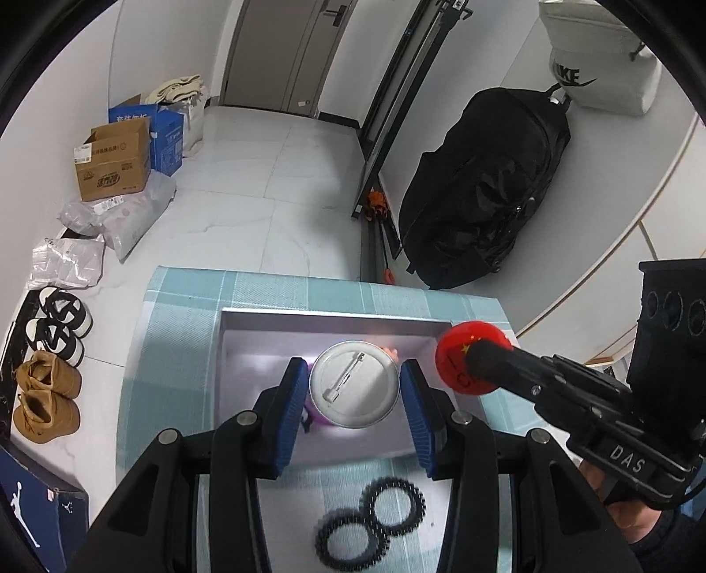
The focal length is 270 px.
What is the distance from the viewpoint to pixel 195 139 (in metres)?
1.055

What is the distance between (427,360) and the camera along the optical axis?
0.779 feet

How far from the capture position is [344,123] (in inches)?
77.37

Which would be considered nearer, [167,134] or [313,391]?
[313,391]

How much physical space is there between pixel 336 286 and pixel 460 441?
0.230 m

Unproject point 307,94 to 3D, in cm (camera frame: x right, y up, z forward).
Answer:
(-36.3, 167.8, 173.0)

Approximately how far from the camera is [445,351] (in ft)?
0.431

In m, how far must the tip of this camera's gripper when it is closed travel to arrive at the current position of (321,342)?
0.079

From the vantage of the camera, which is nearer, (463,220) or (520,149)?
(520,149)

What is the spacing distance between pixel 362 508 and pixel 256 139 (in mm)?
1736

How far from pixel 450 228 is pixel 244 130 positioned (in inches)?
63.06

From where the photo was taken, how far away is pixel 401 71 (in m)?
1.299

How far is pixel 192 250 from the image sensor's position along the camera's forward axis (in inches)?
29.63

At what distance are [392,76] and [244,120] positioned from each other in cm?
110.6

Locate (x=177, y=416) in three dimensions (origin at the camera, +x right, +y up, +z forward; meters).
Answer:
(-0.127, -0.084, 0.155)

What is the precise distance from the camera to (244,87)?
5.170ft

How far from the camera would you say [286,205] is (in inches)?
40.90

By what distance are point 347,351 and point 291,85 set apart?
2.370m

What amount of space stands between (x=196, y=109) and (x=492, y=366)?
1.451 meters

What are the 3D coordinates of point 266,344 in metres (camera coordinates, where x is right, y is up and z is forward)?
(-0.064, -0.033, 0.195)

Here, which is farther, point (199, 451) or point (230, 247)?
point (230, 247)

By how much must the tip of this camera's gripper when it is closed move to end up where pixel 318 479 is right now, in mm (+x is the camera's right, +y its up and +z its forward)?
(-24, -95, 34)

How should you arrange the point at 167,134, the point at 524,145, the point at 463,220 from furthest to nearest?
1. the point at 167,134
2. the point at 463,220
3. the point at 524,145

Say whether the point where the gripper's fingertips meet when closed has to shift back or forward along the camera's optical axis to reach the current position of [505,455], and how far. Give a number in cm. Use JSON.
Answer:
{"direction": "back", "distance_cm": 6.9}

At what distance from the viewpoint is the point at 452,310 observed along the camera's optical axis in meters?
0.321

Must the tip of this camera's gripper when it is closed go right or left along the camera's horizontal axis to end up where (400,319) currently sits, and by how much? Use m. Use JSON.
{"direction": "right", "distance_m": 0.036}

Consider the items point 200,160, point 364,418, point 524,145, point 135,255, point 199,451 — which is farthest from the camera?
point 200,160
